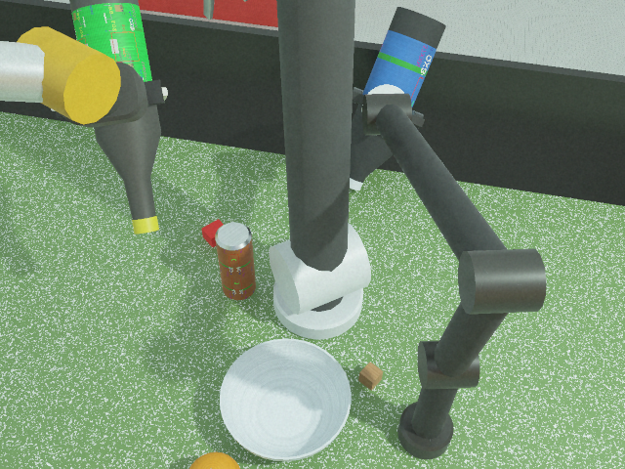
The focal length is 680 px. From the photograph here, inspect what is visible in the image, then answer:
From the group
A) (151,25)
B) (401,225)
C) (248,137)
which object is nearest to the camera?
(401,225)

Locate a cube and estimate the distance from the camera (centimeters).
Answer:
[370,375], 95.7 centimeters

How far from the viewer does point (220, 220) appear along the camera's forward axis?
1173 mm

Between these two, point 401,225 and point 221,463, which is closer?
point 221,463

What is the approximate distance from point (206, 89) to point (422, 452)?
2.693ft

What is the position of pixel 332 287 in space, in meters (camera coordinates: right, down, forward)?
(0.028, 0.075, 0.954)

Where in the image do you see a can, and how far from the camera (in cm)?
[235, 260], 98.2 cm

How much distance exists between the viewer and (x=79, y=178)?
1.233m

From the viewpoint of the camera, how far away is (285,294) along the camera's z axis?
3.270 feet

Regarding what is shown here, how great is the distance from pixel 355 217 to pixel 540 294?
64.0 cm

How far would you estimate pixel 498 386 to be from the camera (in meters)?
0.976

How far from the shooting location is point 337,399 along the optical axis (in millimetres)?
932

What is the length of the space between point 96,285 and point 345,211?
17.64 inches

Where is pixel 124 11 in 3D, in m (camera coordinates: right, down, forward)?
(-0.211, -0.251, 0.759)

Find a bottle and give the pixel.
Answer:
(399, 70)

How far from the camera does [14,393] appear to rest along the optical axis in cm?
95.7

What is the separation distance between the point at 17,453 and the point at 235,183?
56.8 centimetres

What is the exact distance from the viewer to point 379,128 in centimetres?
87.5

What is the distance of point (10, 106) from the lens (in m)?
1.498

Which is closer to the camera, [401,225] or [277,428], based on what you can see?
[277,428]
